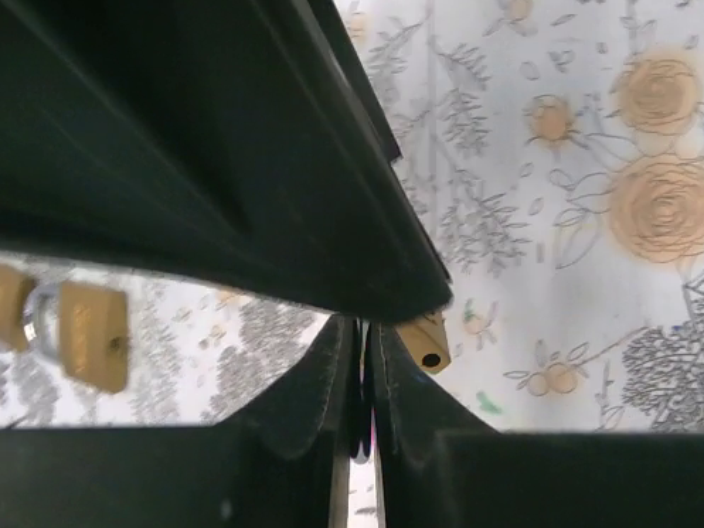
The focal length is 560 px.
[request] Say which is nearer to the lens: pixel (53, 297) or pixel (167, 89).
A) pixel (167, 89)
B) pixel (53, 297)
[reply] A
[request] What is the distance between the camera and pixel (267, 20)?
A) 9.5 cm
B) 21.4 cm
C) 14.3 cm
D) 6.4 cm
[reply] D
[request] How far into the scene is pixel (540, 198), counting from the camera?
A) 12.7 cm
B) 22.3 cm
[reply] B
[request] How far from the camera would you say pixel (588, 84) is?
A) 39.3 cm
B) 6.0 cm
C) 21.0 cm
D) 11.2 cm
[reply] C
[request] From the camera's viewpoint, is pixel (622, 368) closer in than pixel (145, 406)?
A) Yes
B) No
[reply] A
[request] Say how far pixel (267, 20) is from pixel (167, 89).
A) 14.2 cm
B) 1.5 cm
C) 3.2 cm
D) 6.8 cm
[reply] B
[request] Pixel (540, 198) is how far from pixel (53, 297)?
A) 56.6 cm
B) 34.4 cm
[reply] B
